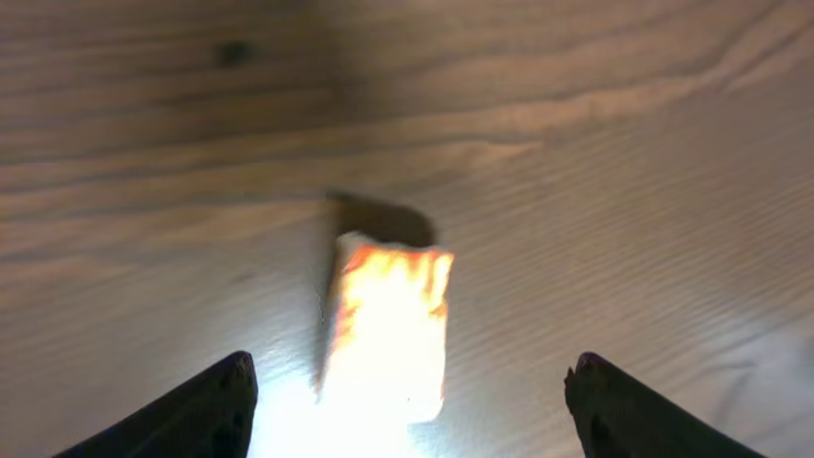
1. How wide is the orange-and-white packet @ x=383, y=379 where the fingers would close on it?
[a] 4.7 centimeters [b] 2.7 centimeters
a
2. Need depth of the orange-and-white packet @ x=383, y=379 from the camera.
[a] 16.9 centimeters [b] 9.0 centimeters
a
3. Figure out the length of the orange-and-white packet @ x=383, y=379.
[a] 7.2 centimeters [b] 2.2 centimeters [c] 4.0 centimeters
a
